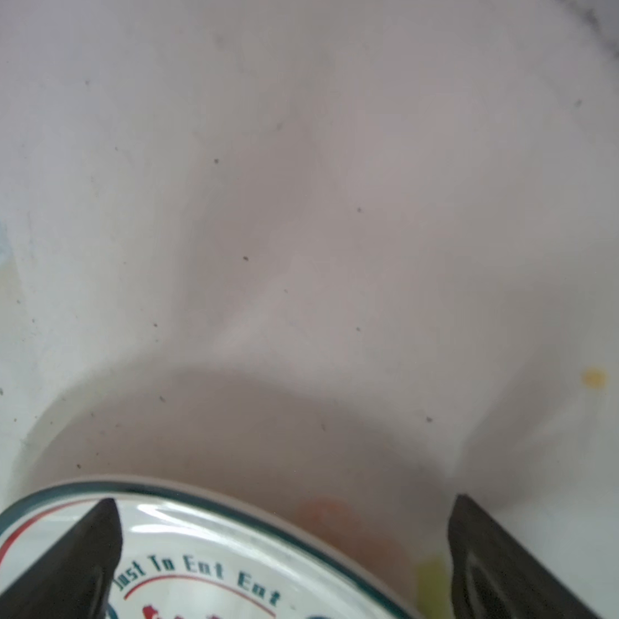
### Compared with the jaws, is the lettered plate at (201, 529) on the left or the right?
Left.

### Tell me how much farther the gripper must advance to line up with the lettered plate at (201, 529).
1.3 centimeters.

### Determine, in the wrist camera frame, whether the TCP must shift up or down to point straight at the lettered plate at (201, 529).
Down.

